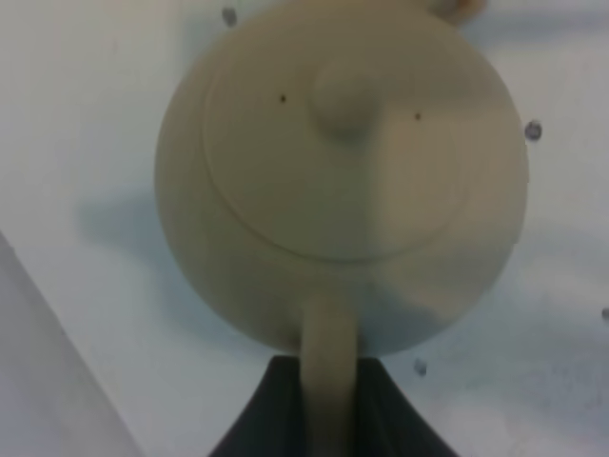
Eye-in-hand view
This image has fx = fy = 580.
Please verify whether the lens is less than 300 mm from the surface at (555, 170). Yes or no? yes
How much extra distance from the camera does the surface at (75, 428) have compared with the surface at (552, 360)? (in millimetres) 90 mm
What depth does the camera see the surface at (167, 291) at? (in millimetres) 292 mm
Which one is more in the foreground, the surface at (103, 291) or the surface at (540, 159)? the surface at (540, 159)
For the log: distance between the surface at (167, 291) and the surface at (540, 159)? (in millimetres) 184 mm
depth from camera for the surface at (566, 23)
(in millimetres) 185 mm
How far are the surface at (75, 428) and the surface at (103, 291) from each other? (in millimetres) 84 mm
Find the real distance, not the image one, between the surface at (555, 170) and the surface at (566, 23). (in millimetres) 49 mm
